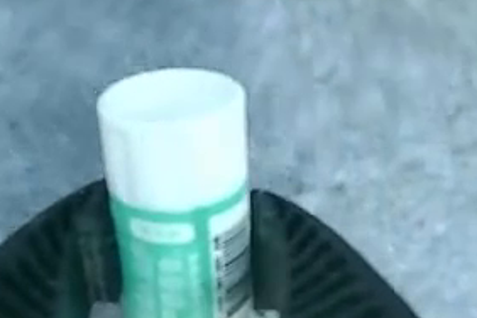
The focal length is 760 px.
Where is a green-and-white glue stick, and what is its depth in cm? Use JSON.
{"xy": [173, 153], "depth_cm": 10.6}
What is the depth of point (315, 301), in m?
0.100
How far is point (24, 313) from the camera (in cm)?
9.8
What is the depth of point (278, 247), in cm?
11.3
